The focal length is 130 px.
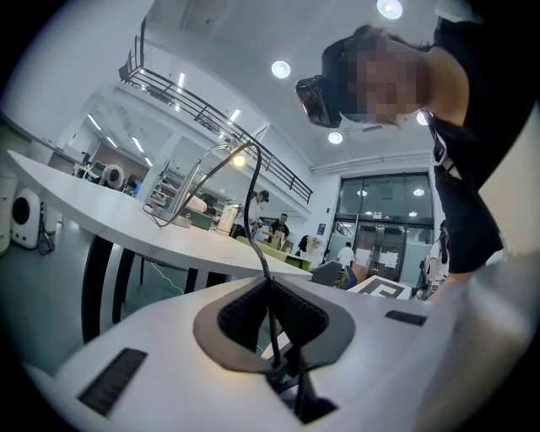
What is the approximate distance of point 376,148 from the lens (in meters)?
3.561

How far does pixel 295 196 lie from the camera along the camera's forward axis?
470.7 centimetres

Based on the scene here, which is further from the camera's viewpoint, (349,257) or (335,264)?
(349,257)

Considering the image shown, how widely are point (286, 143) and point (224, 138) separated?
260.9cm

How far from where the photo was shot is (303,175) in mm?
5448

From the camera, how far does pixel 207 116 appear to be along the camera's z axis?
2880 millimetres

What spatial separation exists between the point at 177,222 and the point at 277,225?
9.515 ft

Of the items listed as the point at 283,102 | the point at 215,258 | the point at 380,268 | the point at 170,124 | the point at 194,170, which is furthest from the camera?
the point at 283,102

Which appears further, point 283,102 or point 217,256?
point 283,102

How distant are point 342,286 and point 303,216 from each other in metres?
4.230

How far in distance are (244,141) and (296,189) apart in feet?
9.015

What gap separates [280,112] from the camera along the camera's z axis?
4.062 m

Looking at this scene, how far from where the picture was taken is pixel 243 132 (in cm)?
339.3

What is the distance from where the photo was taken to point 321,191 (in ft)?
17.648

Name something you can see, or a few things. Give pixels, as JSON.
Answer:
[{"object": "white bench", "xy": [126, 227]}]

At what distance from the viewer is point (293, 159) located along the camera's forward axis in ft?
16.476

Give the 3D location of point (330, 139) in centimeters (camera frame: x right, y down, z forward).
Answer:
(216.0, -272.8, 393.1)

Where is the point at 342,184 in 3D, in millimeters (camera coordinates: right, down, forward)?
(3161, -1376, 5084)
